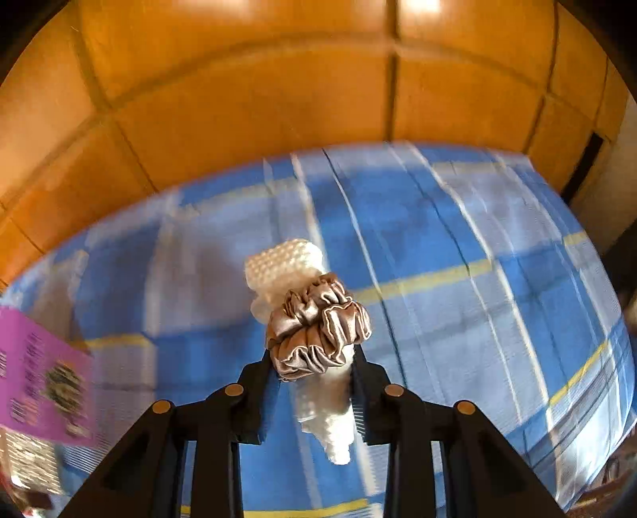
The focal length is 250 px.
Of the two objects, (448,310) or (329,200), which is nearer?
(448,310)

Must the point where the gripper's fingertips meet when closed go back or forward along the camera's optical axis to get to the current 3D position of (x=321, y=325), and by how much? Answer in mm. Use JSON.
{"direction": "back", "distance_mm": 35}

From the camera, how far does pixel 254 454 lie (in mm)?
131

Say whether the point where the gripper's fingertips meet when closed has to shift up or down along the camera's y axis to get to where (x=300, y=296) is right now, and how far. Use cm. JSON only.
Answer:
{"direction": "up", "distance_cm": 2.9}

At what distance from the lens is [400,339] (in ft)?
0.551

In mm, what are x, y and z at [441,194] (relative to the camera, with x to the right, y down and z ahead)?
(149, -96, 244)

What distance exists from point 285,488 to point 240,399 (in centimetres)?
10.8

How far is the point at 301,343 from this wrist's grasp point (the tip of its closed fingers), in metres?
0.041

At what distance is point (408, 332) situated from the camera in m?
0.170

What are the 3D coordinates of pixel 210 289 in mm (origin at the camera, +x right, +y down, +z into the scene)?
(-90, 10, 202)

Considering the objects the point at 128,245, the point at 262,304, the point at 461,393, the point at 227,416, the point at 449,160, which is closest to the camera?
the point at 227,416

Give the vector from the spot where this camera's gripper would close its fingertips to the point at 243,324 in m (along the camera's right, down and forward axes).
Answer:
(-0.055, 0.000, 0.054)

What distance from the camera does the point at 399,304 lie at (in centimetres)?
18.2

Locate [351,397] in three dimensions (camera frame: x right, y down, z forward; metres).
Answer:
(0.017, 0.053, 0.098)

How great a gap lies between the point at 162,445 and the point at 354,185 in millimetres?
272

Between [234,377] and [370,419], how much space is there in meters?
0.123

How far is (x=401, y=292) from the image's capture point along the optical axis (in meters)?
0.187

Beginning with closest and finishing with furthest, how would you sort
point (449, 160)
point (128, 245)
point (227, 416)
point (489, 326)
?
1. point (227, 416)
2. point (489, 326)
3. point (128, 245)
4. point (449, 160)

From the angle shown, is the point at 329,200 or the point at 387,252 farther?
the point at 329,200

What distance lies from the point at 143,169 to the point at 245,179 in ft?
0.587

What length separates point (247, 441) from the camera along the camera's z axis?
0.065 meters

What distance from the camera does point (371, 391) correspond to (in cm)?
7.8

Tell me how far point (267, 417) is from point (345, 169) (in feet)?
0.890

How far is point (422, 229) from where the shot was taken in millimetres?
219

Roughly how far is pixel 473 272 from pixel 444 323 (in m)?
0.063

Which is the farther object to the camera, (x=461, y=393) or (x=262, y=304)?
(x=461, y=393)

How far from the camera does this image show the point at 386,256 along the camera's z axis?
205 mm
